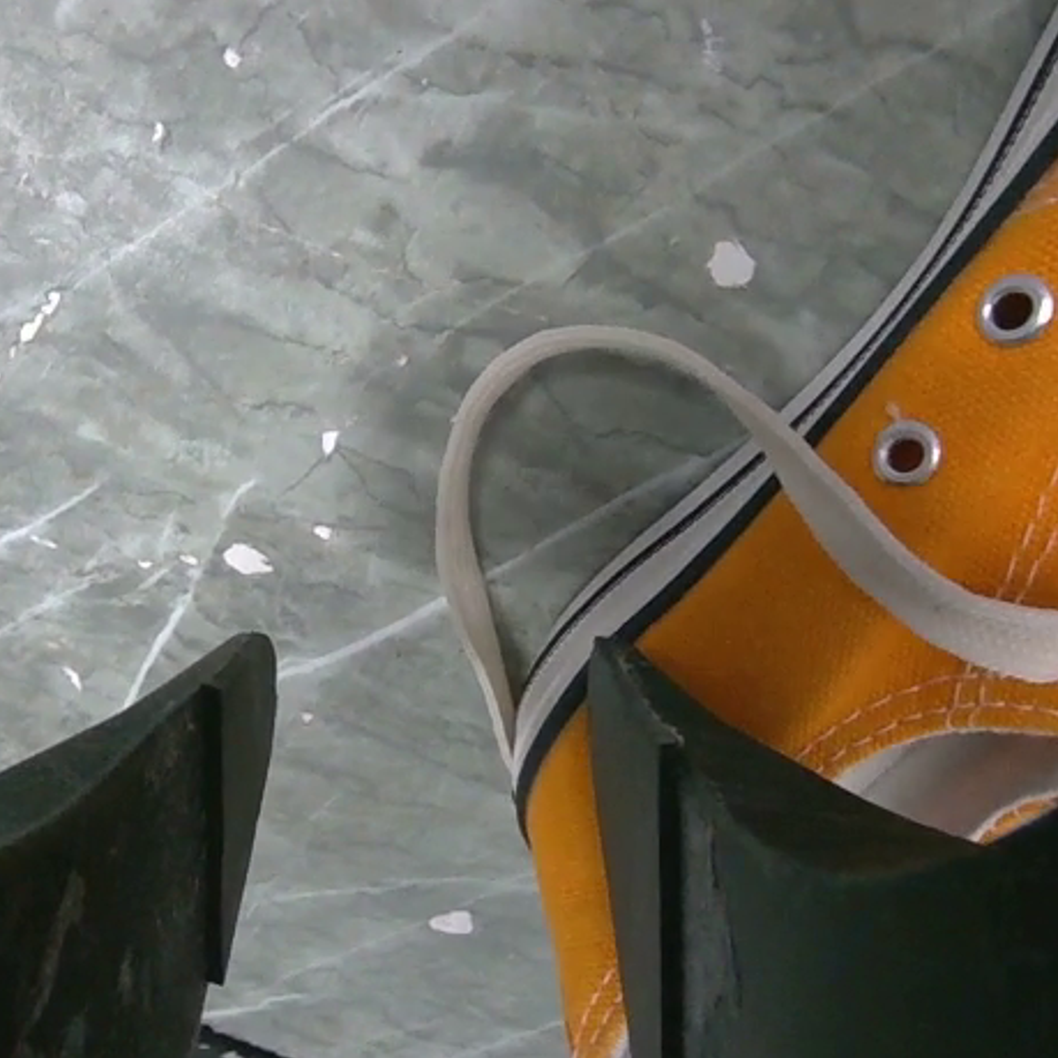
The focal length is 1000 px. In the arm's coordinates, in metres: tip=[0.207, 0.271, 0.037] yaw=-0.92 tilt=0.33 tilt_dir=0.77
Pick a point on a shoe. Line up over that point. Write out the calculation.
Shoe: at (1036, 577)
Where the gripper would land: (443, 550)
Offset right in the image ≈ 0.071 m
Offset up in the image ≈ 0.032 m (measured parallel to the ground, though from here the point appears below the landing spot)
Image right, in the arm's axes = (cos(yaw), sin(yaw)) = (cos(-0.92), sin(-0.92)) = (0.606, -0.796)
Image up, in the arm's axes = (-sin(yaw), cos(yaw)) = (0.796, 0.606)
Move = offset right · image right + offset up · image up = 0.071 · (0.606, -0.796) + 0.032 · (0.796, 0.606) = (0.068, -0.037) m
New position = tip + move = (0.207, 0.271) + (0.068, -0.037) = (0.275, 0.234) m
Distance to move = √(0.068² + (-0.037)²) = 0.077 m
Already lined up (within 0.02 m)? 0.077 ≥ 0.02, so no
